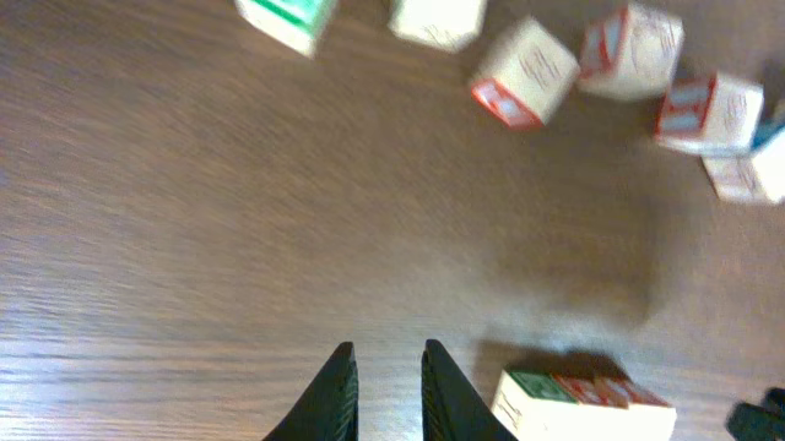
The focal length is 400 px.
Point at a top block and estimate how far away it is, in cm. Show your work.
Position in the image: (631, 50)
Opposite edges: (584, 41), (675, 63)
Apparent span = sqrt((675 - 584)^2 + (63 - 41)^2) = 94 px
Physical span ≈ 4.3 cm
Distance from the camera = focal length * physical span / apparent span = 400 * 4.3 / 94 = 18.3 cm
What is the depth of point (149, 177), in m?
0.172
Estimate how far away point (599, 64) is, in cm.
19.1
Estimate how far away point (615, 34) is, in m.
0.183
